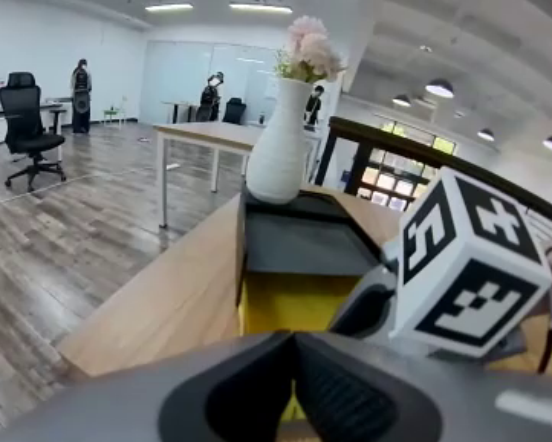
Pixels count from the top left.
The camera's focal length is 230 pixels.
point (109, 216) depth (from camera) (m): 1.72
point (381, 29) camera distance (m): 3.84
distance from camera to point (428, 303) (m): 0.10
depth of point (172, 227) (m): 1.79
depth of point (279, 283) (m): 0.32
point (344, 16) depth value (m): 3.75
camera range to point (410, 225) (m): 0.14
